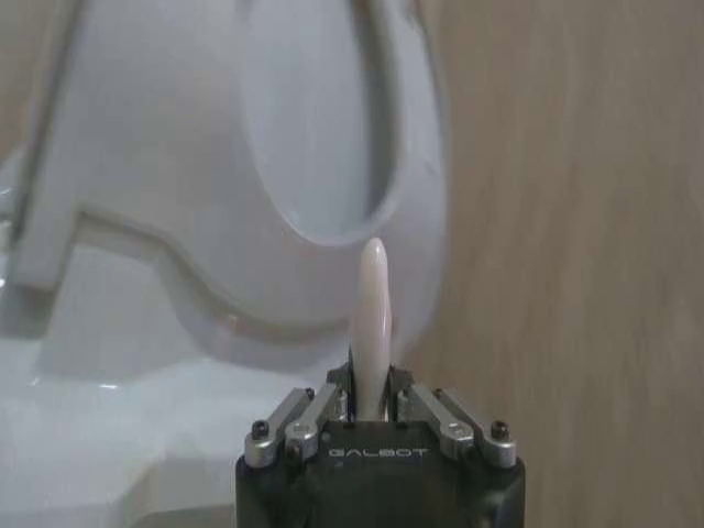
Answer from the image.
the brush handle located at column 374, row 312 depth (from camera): 18 cm
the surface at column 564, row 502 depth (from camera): 55 cm
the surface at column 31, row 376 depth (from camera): 24 cm
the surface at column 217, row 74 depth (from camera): 27 cm
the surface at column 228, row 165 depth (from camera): 29 cm
